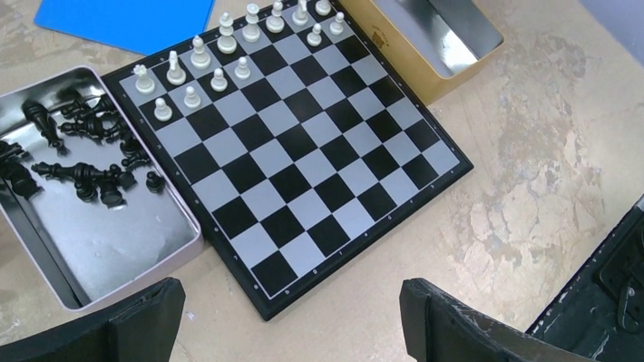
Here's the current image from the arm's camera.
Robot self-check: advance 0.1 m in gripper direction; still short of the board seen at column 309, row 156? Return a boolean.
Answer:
true
